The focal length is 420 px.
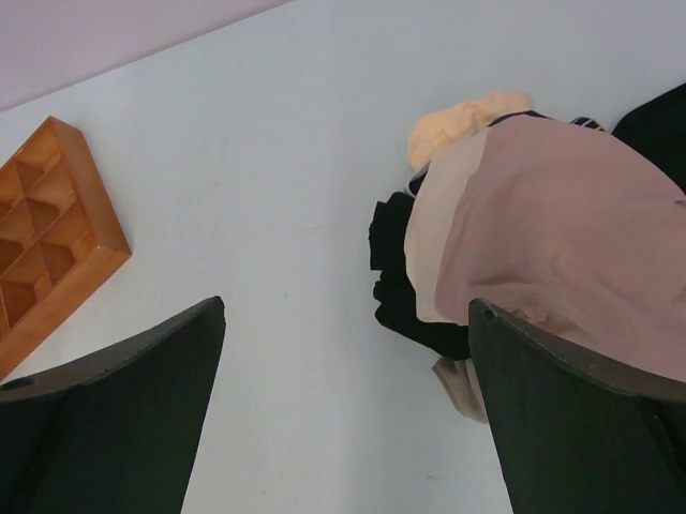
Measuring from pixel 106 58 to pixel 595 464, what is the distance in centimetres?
78.1

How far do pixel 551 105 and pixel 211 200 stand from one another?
384 mm

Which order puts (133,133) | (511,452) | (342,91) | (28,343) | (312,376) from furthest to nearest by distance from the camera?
1. (133,133)
2. (28,343)
3. (342,91)
4. (312,376)
5. (511,452)

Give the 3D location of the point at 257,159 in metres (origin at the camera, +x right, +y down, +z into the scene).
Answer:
(-0.108, -0.121, 0.501)

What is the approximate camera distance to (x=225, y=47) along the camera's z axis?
576mm

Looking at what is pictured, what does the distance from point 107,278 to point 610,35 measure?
62.0 centimetres

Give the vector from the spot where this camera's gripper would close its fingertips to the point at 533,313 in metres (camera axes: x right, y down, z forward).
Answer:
(0.101, 0.012, 0.076)

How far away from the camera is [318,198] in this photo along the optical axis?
1.484ft

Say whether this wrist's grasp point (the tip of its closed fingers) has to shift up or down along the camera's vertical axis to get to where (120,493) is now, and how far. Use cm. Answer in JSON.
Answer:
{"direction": "down", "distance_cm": 3.0}

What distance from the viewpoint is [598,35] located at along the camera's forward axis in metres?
0.37

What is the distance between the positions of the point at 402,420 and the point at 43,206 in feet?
1.92

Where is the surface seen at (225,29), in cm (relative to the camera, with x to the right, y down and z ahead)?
(-17.2, -32.5, 58.4)

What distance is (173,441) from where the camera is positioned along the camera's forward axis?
0.347 ft

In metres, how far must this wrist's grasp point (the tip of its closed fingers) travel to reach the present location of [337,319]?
0.26

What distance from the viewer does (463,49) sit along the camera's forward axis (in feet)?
1.40

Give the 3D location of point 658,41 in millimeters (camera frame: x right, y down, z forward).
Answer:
(264, -186, 352)

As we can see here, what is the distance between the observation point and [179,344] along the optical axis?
11.0cm

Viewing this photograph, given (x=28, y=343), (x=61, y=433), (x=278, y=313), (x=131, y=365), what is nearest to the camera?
(x=61, y=433)

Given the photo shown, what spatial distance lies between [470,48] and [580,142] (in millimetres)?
233

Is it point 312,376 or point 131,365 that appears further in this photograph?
point 312,376

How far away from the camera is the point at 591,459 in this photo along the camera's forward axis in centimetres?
7.4

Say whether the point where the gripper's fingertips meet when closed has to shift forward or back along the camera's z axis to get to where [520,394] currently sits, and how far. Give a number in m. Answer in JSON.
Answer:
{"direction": "back", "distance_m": 0.046}

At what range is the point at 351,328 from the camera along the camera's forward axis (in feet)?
1.32

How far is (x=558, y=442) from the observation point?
0.09m

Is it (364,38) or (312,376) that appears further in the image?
(364,38)

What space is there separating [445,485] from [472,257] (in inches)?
8.16

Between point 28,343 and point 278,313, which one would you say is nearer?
point 278,313
